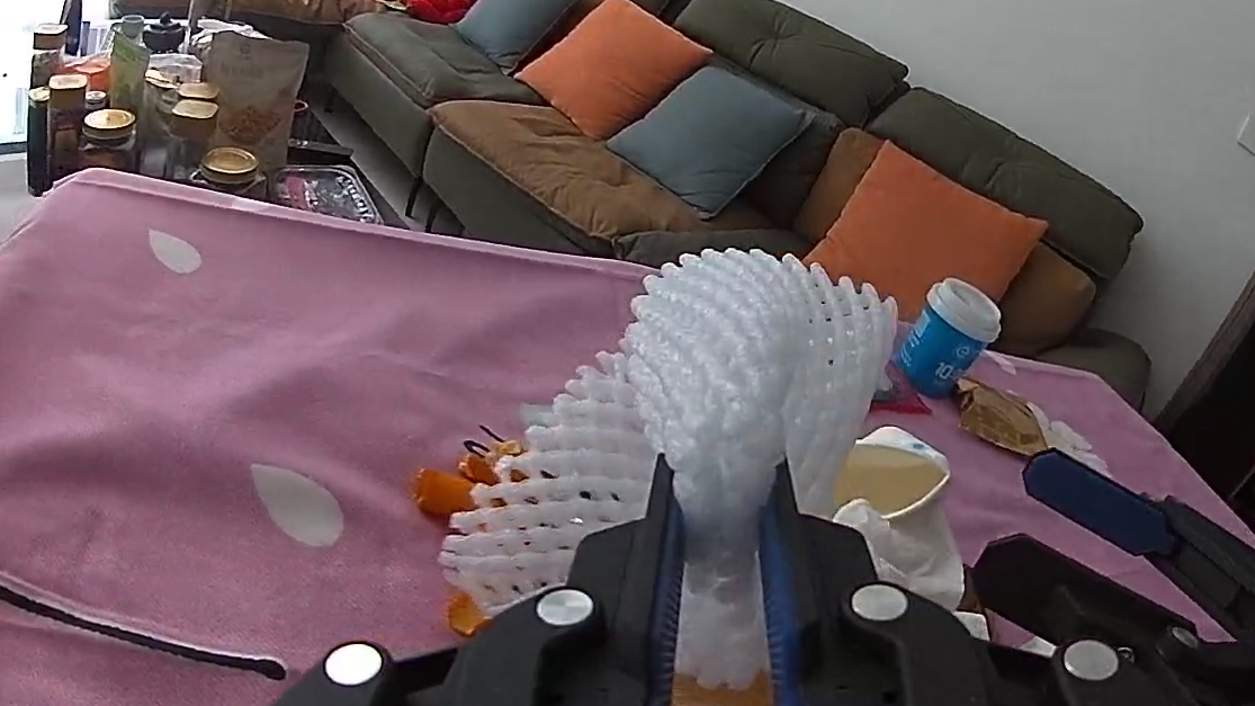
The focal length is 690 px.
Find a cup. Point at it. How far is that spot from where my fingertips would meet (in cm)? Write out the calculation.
Where the fingertips would meet: at (716, 475), depth ~ 13.1 cm
Cup: at (956, 322), depth ~ 44.7 cm
Forward = object depth - fingertip depth = 44.7 - 13.1 = 31.6 cm
Right of the fingertips ~ 16.1 cm
Down from the fingertips ~ -1.6 cm
Total distance = sqrt(forward**2 + right**2 + down**2) = sqrt(31.6**2 + 16.1**2 + (-1.6)**2) = 35.5 cm
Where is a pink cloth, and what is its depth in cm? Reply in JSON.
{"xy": [155, 342], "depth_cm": 19.9}
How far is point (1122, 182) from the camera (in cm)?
143.2
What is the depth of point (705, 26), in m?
1.840
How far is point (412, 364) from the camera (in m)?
0.267
